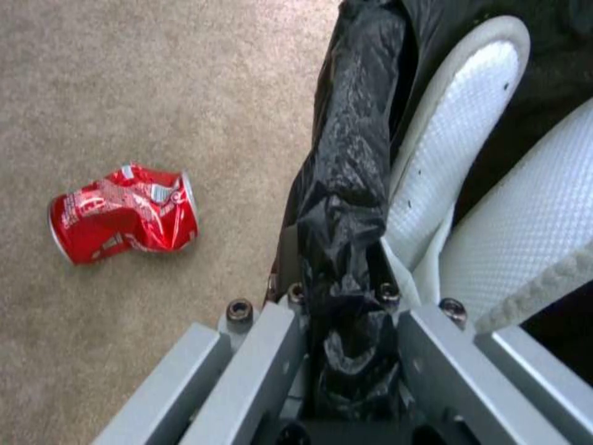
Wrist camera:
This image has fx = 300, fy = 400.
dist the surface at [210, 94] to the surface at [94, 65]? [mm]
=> 147 millimeters
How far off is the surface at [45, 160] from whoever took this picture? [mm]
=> 341 millimeters
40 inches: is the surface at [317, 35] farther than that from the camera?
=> no
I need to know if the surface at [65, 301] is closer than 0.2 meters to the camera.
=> no
